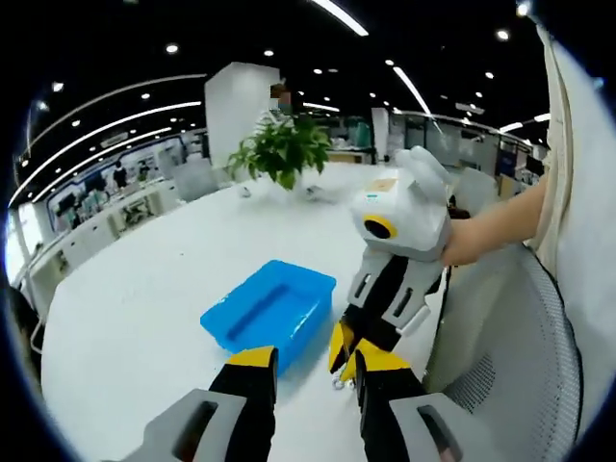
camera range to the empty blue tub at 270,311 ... 30.8 centimetres.
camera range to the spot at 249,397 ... 5.9 centimetres.
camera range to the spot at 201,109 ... 334.6 centimetres.
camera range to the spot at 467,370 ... 18.4 centimetres.
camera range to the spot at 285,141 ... 59.8 centimetres.
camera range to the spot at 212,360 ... 22.6 centimetres.
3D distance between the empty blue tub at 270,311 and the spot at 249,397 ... 25.7 centimetres.
